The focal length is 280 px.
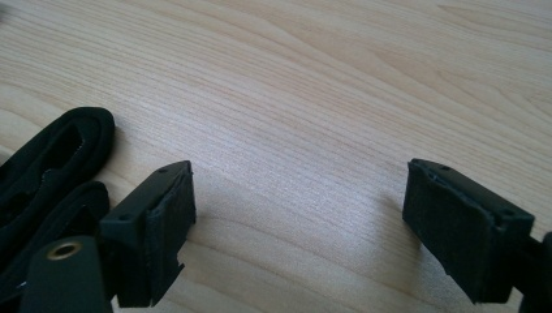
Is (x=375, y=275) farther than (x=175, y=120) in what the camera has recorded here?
No

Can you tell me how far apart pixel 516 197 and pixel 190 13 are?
17.9cm

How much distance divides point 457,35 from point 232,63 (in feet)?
0.399

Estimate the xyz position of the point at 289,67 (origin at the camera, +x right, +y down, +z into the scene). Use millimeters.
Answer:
(7, -44, 140)

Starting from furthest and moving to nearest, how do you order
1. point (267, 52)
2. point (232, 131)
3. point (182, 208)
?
point (267, 52), point (232, 131), point (182, 208)

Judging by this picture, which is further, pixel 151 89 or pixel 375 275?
pixel 151 89

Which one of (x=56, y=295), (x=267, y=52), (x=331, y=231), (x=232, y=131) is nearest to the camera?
(x=56, y=295)

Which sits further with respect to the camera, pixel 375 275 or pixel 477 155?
pixel 477 155

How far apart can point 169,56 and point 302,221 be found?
106 millimetres

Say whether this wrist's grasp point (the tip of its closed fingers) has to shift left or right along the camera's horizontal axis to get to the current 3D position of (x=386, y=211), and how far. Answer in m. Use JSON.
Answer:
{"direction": "right", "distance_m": 0.032}

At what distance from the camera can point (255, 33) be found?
15.2 centimetres

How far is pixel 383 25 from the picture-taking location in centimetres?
15.6

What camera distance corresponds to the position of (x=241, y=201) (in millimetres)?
106

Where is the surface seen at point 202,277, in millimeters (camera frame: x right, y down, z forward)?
(-24, 40, 93)

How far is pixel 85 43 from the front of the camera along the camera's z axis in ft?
0.489

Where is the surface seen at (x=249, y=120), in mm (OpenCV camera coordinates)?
(-11, -16, 124)

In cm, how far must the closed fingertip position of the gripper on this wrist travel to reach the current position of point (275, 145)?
1.5

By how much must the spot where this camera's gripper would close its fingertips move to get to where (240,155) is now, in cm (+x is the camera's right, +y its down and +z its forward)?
(-2.3, -0.7, 0.4)

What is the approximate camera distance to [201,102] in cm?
13.0

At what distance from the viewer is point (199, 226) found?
4.01 inches

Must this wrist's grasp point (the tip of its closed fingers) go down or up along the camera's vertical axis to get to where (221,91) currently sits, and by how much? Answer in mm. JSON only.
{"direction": "up", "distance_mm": 37}

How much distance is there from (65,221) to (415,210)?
0.109 m

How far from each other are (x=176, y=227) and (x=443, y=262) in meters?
0.069

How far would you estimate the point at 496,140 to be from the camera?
4.72 inches

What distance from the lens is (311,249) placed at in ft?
0.321

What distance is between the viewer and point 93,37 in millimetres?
152
